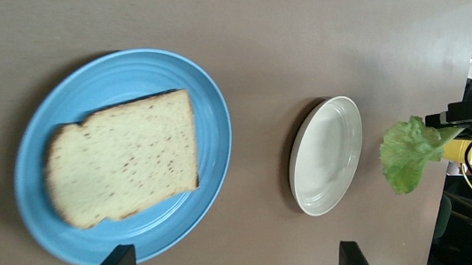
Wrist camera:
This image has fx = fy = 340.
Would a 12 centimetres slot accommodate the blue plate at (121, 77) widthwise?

No

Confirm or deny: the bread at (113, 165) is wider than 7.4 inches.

No

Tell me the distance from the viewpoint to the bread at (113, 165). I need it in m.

0.294 metres

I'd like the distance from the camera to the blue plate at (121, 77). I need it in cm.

29.4 centimetres

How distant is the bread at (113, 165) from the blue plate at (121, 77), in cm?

7.7 centimetres

